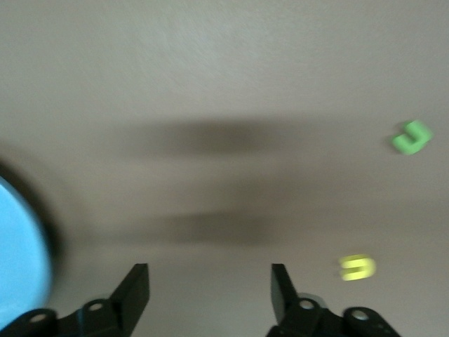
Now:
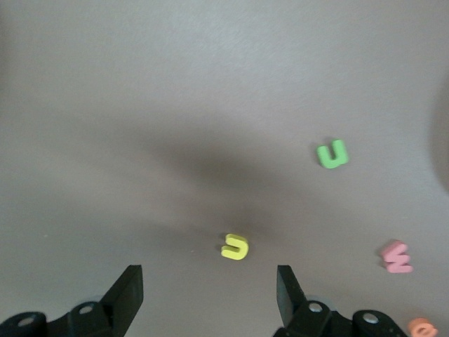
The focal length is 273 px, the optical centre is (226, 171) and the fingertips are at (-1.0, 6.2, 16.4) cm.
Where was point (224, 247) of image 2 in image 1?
[342, 271]
